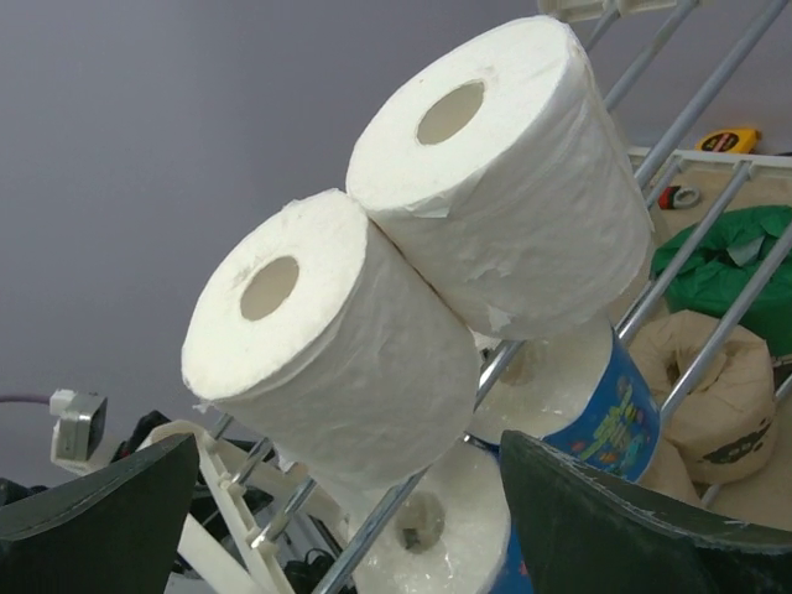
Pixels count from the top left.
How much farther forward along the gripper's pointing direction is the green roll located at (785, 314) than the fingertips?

0.213 meters

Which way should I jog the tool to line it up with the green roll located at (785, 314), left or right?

Right

